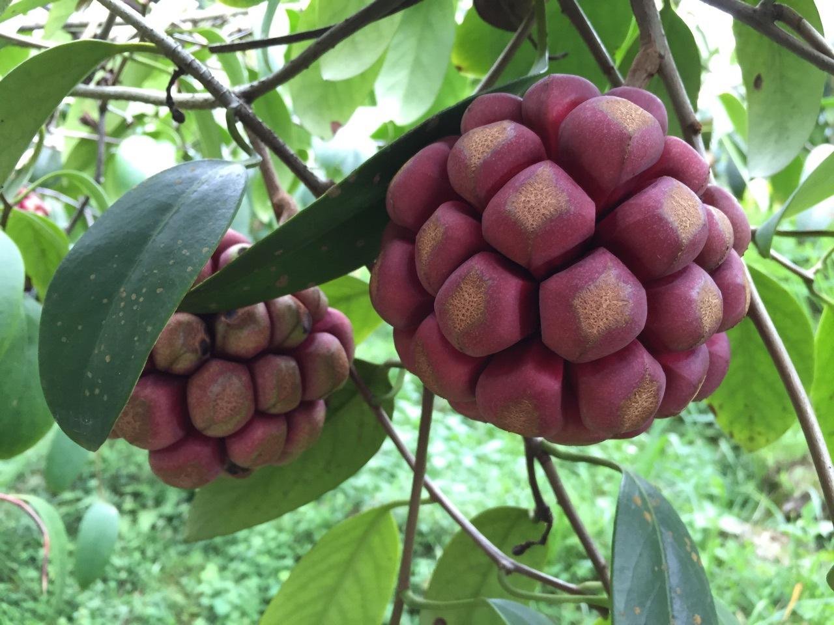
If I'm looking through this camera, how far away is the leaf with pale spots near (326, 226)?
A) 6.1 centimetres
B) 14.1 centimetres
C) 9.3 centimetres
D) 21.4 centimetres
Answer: D)
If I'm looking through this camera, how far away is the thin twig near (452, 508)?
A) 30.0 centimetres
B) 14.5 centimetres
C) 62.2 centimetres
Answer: A)
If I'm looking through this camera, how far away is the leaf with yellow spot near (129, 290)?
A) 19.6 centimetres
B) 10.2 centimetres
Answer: A)
